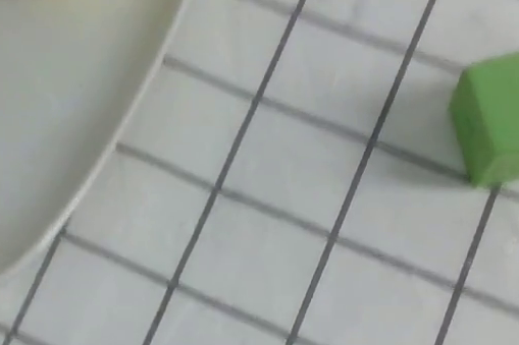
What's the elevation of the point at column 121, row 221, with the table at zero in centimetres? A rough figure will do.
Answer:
roughly 0 centimeters
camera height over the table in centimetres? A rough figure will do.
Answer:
roughly 34 centimeters
